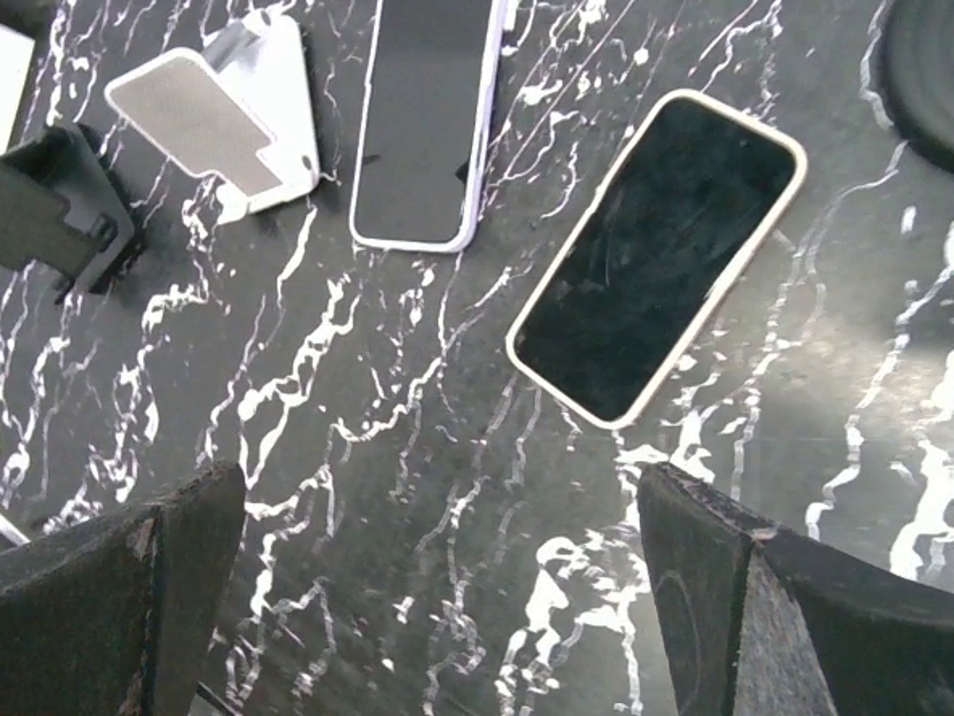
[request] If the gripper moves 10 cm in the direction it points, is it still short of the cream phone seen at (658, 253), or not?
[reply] yes
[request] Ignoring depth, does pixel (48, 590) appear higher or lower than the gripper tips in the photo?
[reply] lower
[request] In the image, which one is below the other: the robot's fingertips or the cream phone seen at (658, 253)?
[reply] the robot's fingertips
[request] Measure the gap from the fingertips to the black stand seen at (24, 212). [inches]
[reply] 16.4 in
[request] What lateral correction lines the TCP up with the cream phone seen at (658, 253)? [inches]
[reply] 3.7 in to the right
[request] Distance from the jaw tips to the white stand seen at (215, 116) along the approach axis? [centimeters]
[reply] 26.9 cm
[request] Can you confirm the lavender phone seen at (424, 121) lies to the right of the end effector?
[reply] no
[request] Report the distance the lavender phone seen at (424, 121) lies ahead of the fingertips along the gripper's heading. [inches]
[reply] 10.6 in
